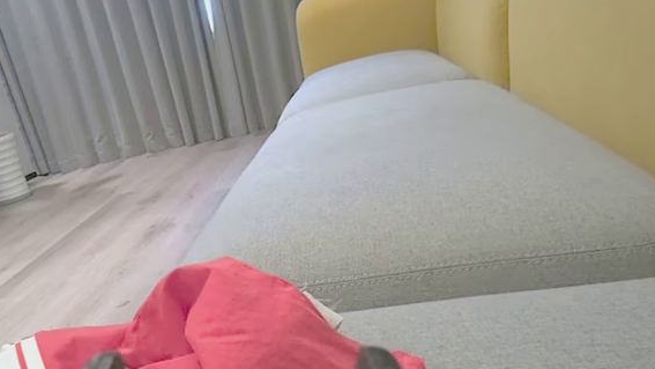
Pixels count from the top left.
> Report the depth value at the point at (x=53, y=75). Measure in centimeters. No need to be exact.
371 centimeters
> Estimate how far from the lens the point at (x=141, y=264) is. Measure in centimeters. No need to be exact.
174 centimeters
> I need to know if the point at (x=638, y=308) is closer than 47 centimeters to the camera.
Yes
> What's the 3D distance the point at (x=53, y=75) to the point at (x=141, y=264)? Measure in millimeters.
2483 millimeters
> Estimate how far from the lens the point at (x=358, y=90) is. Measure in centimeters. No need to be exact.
171 centimeters
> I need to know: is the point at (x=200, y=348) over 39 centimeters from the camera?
No
